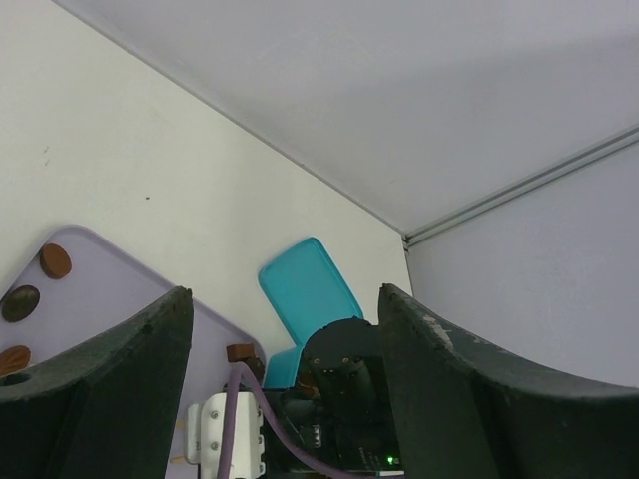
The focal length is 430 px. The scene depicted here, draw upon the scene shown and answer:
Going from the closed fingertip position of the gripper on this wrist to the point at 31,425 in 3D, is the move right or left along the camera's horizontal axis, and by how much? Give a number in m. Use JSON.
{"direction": "left", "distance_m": 0.024}

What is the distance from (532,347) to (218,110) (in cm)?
74.5

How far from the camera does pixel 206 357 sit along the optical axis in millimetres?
508

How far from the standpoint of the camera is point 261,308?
615 millimetres

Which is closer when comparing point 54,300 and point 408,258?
point 54,300

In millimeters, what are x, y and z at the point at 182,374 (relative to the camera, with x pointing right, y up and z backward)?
(-42, -41, -128)

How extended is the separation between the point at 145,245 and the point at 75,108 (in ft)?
0.64

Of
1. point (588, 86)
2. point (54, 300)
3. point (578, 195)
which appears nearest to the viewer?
point (54, 300)

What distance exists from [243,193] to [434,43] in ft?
1.26

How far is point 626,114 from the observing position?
844mm

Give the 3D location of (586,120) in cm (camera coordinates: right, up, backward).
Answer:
(50.5, 22.7, -85.0)

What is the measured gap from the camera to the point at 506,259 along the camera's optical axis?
0.96m

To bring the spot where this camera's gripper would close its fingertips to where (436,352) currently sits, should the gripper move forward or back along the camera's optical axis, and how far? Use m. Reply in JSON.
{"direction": "back", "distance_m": 0.057}

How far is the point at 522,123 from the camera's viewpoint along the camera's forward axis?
84.5cm

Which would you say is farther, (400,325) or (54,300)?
(54,300)

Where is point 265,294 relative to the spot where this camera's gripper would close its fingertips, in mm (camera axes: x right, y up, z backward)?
(-69, -62, -483)

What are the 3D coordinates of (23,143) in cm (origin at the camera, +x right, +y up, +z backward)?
(-32.1, 10.5, -44.3)

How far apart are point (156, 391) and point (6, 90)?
51.0 cm

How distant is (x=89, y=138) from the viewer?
20.10 inches

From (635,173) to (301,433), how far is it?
849mm

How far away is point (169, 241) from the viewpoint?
0.54 metres

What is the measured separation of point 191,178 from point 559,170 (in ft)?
2.52

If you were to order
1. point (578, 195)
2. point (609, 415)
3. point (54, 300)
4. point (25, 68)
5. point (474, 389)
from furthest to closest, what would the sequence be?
point (578, 195) > point (25, 68) > point (54, 300) > point (474, 389) > point (609, 415)

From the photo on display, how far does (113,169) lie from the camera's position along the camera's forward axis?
1.704 feet

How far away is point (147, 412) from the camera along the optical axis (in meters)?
0.10

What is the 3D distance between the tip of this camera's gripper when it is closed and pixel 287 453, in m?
0.25
